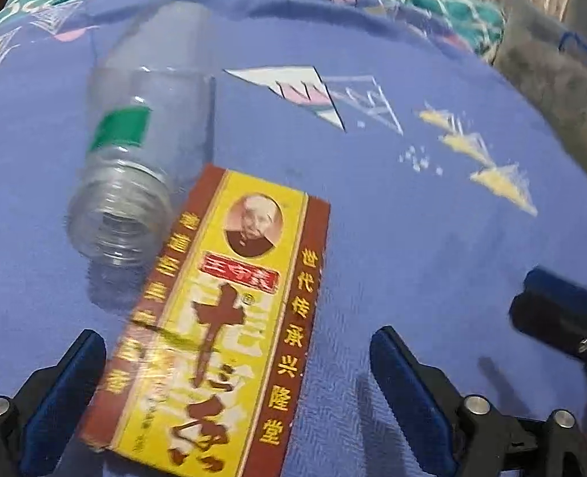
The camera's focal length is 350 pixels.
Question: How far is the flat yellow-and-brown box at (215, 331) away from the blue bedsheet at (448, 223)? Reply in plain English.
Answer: Looks like 0.168 m.

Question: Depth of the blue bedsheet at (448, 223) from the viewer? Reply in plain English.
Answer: 0.211 m, roughly.

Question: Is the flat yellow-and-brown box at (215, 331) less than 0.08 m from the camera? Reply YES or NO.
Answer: NO.

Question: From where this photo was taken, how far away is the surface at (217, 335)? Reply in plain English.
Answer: Roughly 0.107 m from the viewpoint.

